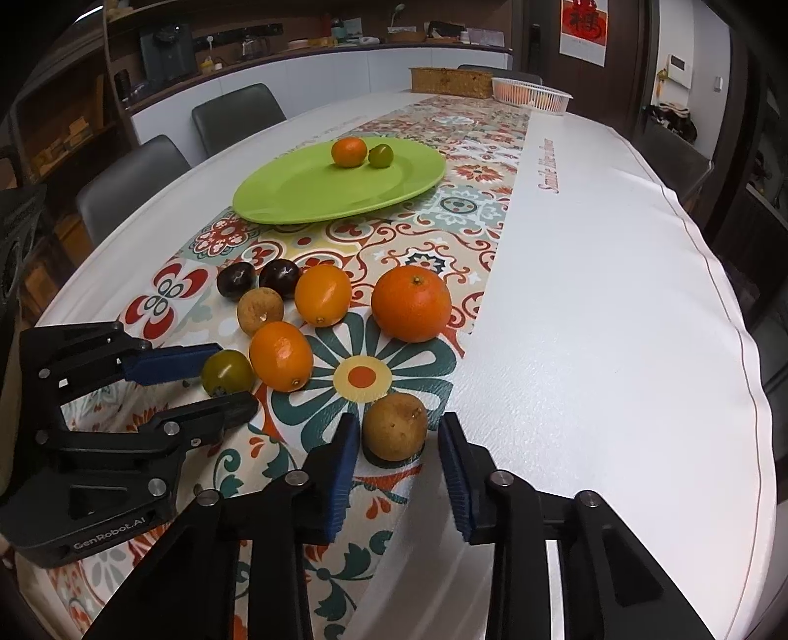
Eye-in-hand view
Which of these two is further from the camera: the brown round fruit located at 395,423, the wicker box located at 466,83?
the wicker box
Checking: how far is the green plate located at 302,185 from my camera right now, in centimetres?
28.4 centimetres
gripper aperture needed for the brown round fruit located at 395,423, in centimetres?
2.5 centimetres
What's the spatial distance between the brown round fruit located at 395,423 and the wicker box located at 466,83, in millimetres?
1019 millimetres
